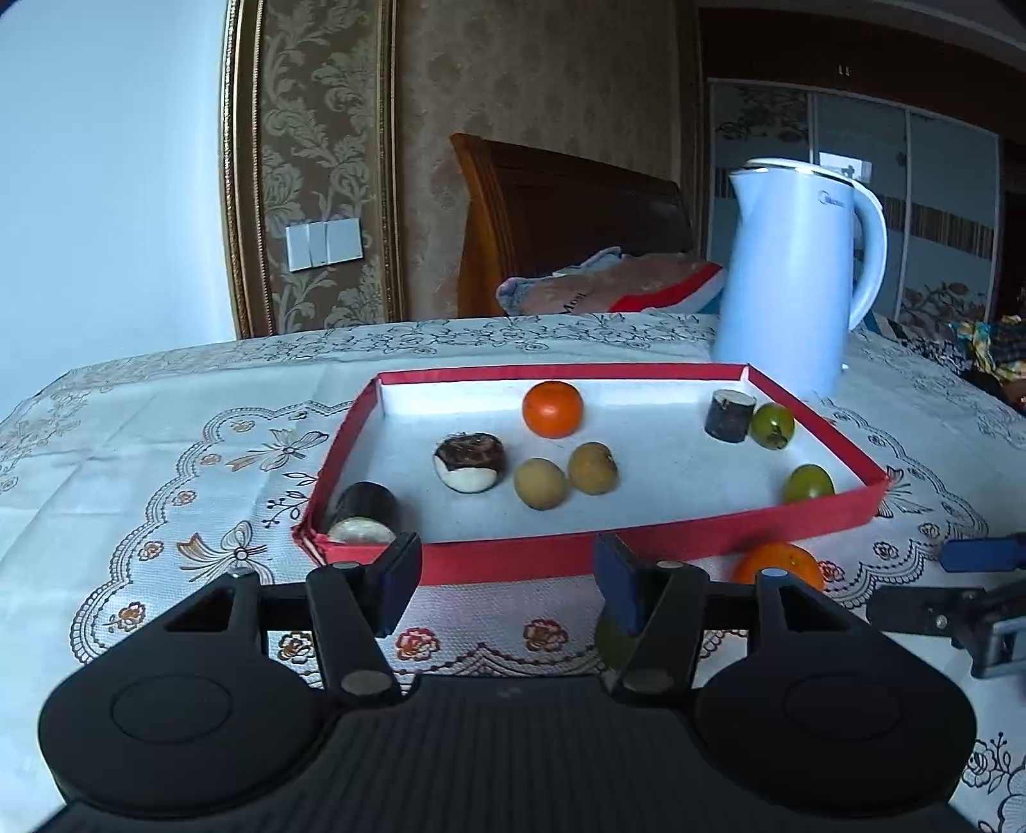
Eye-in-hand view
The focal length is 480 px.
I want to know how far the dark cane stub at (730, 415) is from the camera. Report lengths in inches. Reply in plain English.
The dark cane stub at (730, 415) is at a depth of 12.6in.
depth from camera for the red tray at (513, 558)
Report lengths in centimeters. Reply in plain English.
In camera coordinates, the red tray at (513, 558) has a depth of 20.2cm.
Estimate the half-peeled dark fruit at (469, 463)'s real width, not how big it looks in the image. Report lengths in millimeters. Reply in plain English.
Side to side, the width of the half-peeled dark fruit at (469, 463) is about 41mm.
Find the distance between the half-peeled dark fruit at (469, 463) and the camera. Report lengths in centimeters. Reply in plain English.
The estimated depth of the half-peeled dark fruit at (469, 463) from the camera is 26.8cm.
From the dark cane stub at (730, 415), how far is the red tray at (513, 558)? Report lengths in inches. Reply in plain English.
The direct distance between the dark cane stub at (730, 415) and the red tray at (513, 558) works out to 8.1in.
